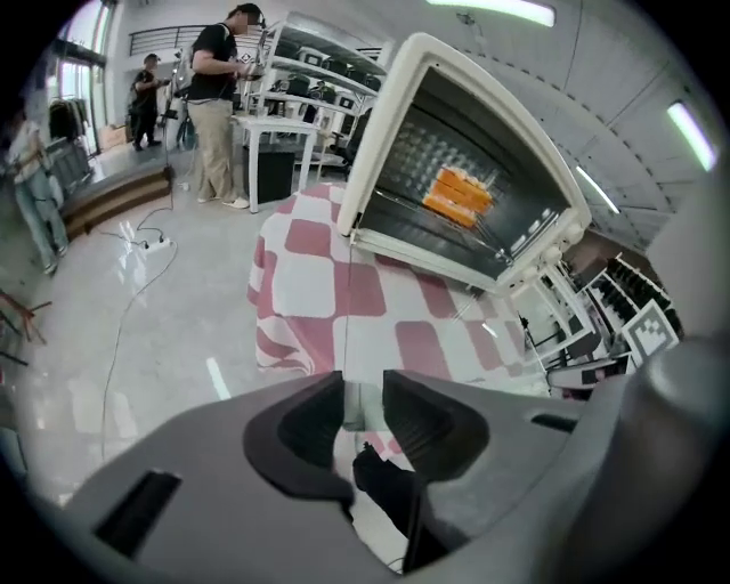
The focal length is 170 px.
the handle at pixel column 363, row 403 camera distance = 5.3 in
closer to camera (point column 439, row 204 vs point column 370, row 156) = point column 370, row 156
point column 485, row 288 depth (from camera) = 11.8 in
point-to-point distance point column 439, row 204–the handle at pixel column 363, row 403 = 11.1 in
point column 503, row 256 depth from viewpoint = 10.8 in
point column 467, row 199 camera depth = 9.0 in
